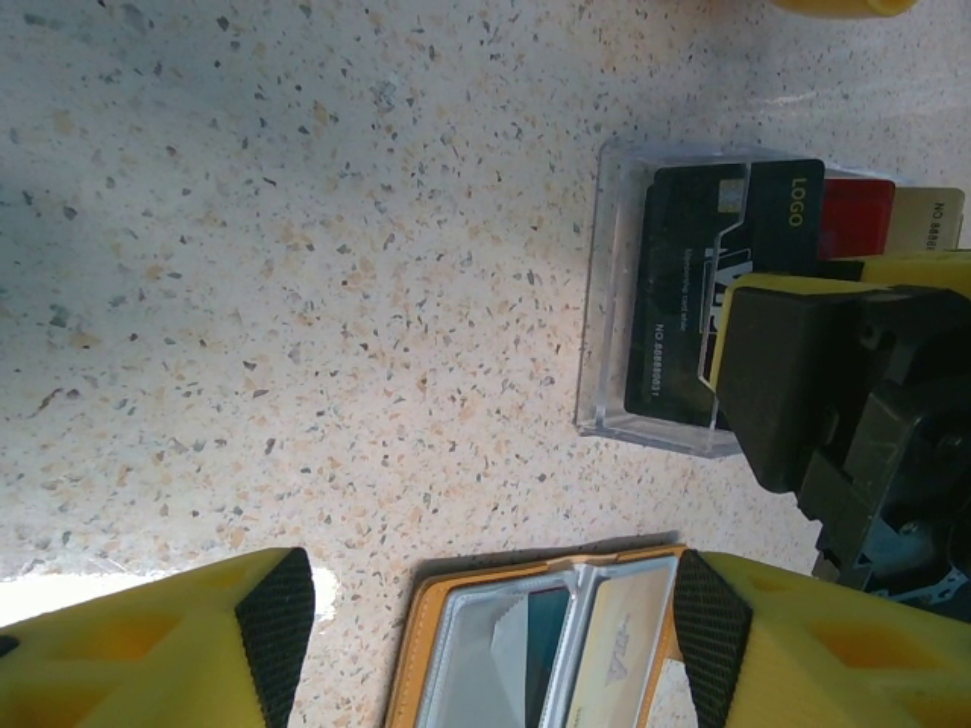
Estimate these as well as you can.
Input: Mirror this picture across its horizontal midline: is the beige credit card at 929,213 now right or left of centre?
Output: Right
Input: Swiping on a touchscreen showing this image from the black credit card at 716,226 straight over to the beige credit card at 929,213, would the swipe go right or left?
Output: Right
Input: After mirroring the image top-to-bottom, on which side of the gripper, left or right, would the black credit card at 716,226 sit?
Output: Right
